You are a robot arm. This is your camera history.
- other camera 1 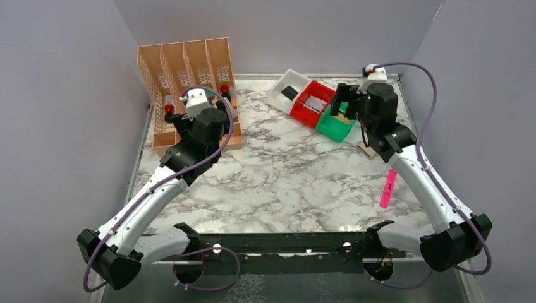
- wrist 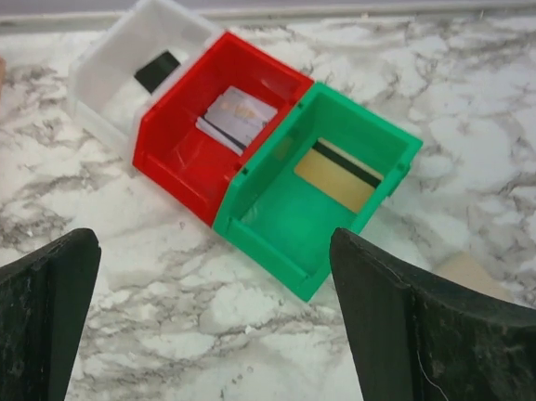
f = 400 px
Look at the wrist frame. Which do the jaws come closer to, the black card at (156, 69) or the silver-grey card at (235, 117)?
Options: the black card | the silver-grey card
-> the silver-grey card
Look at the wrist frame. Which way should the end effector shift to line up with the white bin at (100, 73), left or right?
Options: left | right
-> left
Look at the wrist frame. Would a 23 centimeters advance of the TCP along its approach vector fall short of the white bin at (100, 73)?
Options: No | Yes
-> Yes
